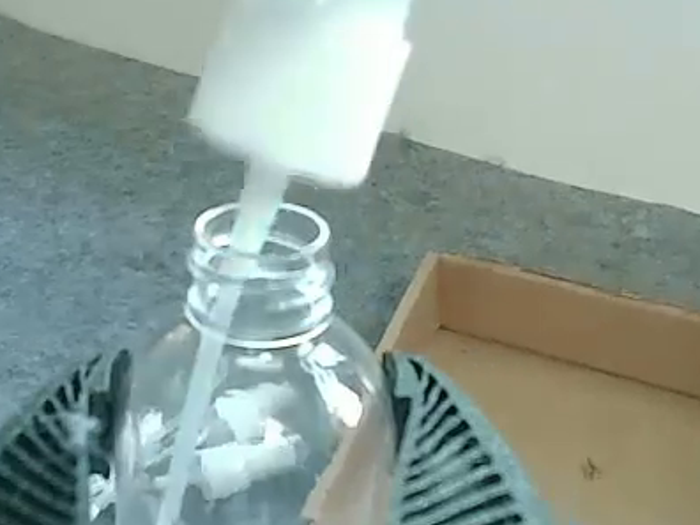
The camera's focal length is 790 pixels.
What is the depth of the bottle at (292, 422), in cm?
10.8
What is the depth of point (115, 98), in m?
0.578
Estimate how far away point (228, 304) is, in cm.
10.1
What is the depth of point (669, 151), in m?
0.439
